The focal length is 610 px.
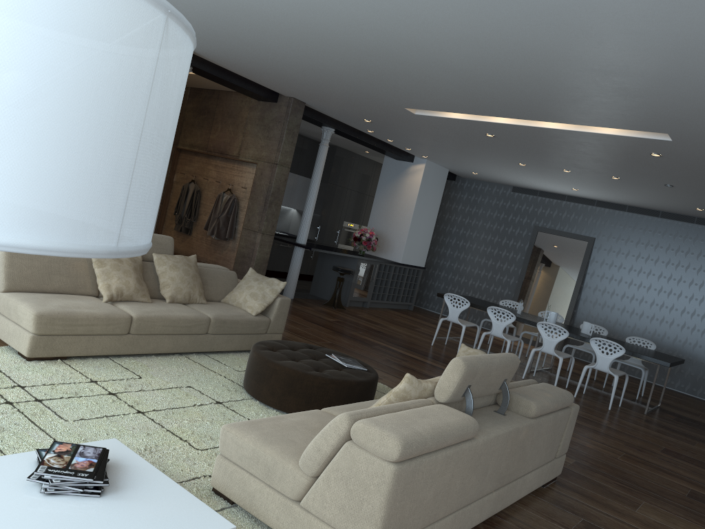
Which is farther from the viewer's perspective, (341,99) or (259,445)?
(341,99)

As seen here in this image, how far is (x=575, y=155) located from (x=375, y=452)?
6.38 m

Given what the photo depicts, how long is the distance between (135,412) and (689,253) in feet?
32.6

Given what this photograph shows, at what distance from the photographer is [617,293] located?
1121 centimetres

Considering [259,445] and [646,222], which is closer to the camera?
[259,445]

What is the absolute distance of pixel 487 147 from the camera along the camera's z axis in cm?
884

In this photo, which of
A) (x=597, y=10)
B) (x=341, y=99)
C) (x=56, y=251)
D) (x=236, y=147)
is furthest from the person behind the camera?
(x=236, y=147)

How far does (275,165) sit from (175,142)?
7.80 ft

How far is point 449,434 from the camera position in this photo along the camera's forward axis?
2.76 meters

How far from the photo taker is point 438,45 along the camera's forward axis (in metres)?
4.81

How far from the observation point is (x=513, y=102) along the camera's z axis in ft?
19.5

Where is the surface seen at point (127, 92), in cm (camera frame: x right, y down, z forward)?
(-30, -23, 82)

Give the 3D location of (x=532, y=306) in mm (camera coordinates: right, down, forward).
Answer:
(3528, 816, 11964)

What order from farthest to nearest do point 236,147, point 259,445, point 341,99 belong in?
point 236,147, point 341,99, point 259,445

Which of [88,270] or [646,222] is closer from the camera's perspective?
[88,270]

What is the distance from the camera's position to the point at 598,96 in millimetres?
5093

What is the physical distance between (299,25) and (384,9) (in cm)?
111

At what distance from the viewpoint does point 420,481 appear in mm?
2621

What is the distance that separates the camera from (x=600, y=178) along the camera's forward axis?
359 inches

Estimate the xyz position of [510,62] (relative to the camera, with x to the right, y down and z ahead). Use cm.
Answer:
(124, -158, 478)

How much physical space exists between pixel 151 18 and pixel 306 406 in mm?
3829

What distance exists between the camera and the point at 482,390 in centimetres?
346

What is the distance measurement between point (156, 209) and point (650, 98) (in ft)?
15.8
